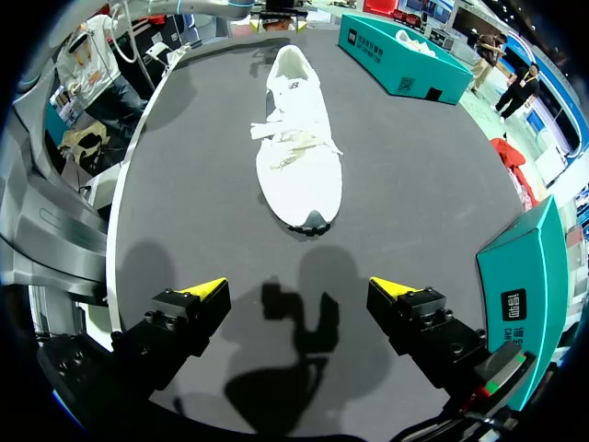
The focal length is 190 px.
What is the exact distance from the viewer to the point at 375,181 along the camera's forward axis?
0.904 ft

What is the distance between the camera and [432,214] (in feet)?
0.841

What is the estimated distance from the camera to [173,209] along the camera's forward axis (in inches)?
10.08

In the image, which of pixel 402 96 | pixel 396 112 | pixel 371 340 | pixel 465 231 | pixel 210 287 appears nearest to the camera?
pixel 210 287

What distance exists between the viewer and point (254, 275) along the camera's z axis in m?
0.223

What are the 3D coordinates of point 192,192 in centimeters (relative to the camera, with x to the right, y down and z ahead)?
(-16.2, -2.9, 26.6)

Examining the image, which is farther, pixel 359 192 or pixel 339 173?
pixel 359 192

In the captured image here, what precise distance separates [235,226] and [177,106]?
0.372 metres

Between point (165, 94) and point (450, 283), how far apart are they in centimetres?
79.4

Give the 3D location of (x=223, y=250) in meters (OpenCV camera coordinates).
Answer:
(-0.097, 0.049, 0.234)

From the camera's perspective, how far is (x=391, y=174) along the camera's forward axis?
282 mm

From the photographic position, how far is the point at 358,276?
0.733ft

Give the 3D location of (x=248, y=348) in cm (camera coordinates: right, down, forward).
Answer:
(-6.1, 16.5, 18.7)

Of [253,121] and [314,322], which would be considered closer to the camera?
[314,322]

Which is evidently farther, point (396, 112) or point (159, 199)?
point (396, 112)

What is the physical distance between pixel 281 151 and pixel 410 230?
0.678 feet

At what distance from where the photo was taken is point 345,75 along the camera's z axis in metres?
0.401

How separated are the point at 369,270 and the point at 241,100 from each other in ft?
1.286

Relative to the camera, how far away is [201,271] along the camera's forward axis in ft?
0.731

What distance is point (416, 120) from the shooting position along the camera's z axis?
344 millimetres

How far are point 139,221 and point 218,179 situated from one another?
6.43 inches

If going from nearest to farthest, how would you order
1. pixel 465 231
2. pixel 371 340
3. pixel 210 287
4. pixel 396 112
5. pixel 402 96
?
pixel 210 287, pixel 371 340, pixel 465 231, pixel 396 112, pixel 402 96

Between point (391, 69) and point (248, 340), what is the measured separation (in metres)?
0.583
